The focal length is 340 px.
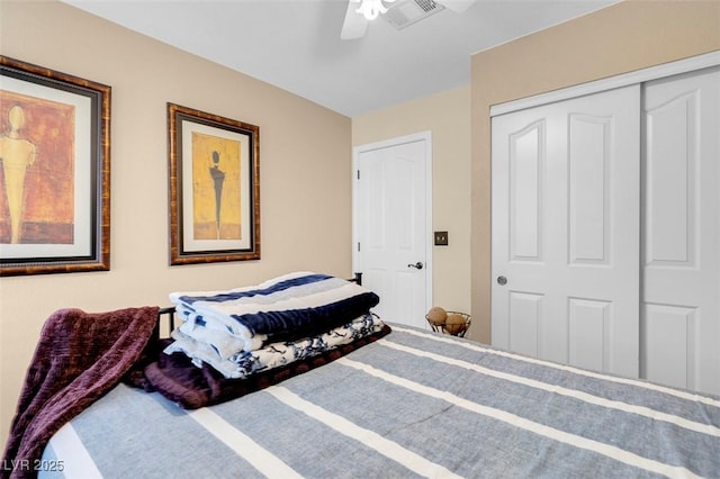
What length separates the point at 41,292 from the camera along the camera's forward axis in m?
1.70

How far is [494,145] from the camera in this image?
2.31 metres

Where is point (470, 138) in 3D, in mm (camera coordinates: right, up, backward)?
(848, 771, -2566)

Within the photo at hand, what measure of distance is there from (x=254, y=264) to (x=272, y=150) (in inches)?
37.8

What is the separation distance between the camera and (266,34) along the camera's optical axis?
82.5 inches

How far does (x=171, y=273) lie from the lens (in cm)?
219

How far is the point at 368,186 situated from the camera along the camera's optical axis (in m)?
3.40

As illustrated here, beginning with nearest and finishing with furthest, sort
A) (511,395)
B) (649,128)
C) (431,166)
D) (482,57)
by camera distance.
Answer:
(511,395)
(649,128)
(482,57)
(431,166)

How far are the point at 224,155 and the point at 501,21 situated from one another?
6.59 feet

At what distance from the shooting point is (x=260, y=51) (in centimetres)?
228

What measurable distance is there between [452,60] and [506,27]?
413mm

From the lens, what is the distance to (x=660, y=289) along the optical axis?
1.79 m

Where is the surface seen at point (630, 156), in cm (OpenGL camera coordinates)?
(148, 45, -183)

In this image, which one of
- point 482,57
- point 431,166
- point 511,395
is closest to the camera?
point 511,395

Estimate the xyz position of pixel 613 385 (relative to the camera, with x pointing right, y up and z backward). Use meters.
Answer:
(0.82, -0.47, -1.08)

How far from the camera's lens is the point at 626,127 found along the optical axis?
1.85 m

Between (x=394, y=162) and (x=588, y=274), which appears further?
(x=394, y=162)

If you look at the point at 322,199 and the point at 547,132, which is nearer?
the point at 547,132

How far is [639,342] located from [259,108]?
2970 mm

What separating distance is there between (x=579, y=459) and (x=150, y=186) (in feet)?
7.83

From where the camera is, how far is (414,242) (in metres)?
3.08

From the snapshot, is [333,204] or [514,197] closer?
[514,197]

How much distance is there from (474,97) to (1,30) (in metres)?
2.64
